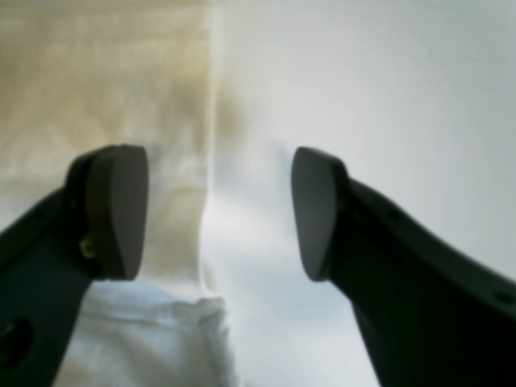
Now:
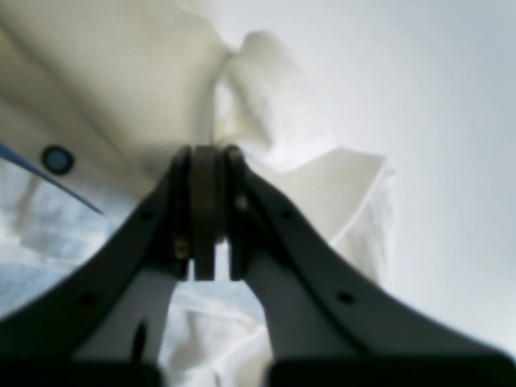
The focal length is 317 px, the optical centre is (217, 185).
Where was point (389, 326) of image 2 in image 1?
on the gripper
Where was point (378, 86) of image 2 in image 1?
[253, 292]
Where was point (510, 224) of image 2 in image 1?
out of view
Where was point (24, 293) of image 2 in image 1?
out of view
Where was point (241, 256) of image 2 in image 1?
on the gripper
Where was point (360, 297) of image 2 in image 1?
on the gripper
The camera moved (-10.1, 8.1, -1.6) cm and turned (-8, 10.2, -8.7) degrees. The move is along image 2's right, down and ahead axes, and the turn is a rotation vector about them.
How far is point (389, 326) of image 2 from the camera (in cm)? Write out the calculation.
Match in image 1: it moves with the camera, so can't triangulate
Depth by eye ≈ 5.2 cm
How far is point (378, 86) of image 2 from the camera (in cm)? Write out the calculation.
Match in image 1: (253, 292)
Lens distortion: small
Corrected for the turn = (253, 292) rotated by (8, -10.2, 8.7) degrees = (184, 244)
Shift in x = 184 − 378 = -194 px
Pixels from centre = 184 − 217 = -33 px
Depth = (focal length × move right − pixels from centre × move ahead) ÷ shift = (317 × (-10.1) − (-33) × (-1.6)) ÷ (-194) = (-3201.7 − 52.8) ÷ (-194) = -3254.5 ÷ (-194) = 16.8 cm
